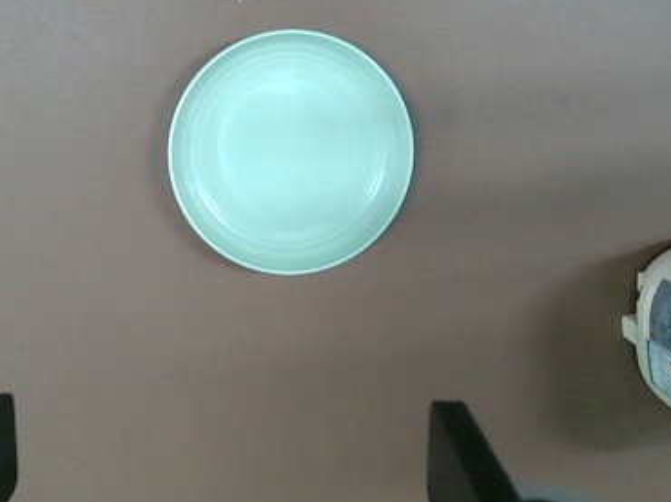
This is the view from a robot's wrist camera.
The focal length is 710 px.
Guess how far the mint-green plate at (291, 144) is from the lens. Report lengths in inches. 21.8 in
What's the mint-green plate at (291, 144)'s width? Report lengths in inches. 7.3 in
